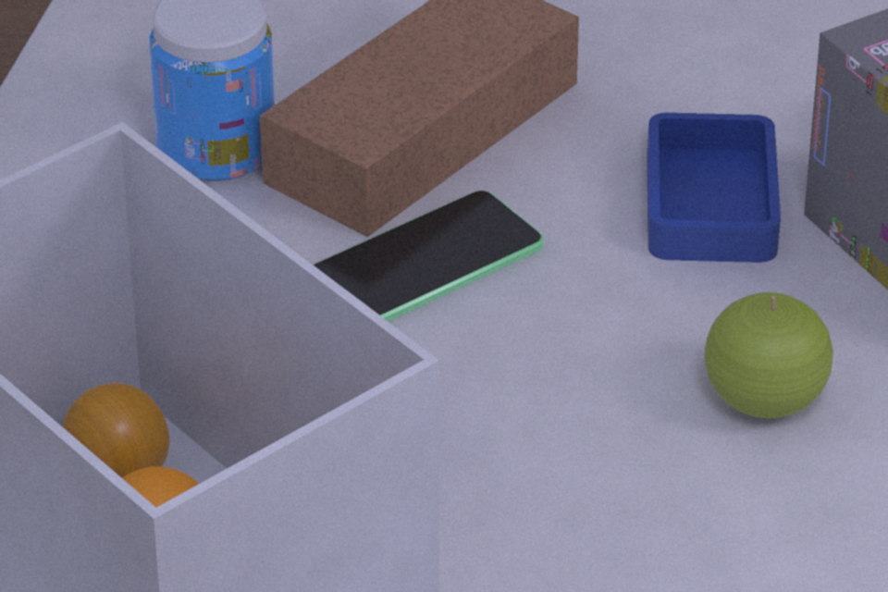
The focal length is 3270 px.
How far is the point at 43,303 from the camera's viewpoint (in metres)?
2.041

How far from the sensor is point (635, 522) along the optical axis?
205.9 cm

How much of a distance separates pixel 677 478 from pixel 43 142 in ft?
1.866

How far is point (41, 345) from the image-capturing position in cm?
205.8

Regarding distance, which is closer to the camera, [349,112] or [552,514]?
[552,514]

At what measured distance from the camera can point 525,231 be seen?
2.276 metres

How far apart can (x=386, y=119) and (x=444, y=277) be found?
0.128m

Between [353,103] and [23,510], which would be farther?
[353,103]

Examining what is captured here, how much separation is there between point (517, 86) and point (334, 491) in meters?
0.597

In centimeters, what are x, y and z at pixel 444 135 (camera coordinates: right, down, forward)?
(0.0, -11.3, 230.8)

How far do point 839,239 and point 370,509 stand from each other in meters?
0.538

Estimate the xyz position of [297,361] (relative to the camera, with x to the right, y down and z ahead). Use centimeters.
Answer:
(-8.8, 3.9, 195.9)

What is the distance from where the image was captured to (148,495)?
196.0cm

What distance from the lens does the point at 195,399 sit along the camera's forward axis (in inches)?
82.13

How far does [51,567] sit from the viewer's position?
187.6cm

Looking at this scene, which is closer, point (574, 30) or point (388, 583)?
point (388, 583)

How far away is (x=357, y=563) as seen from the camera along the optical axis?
1884 millimetres
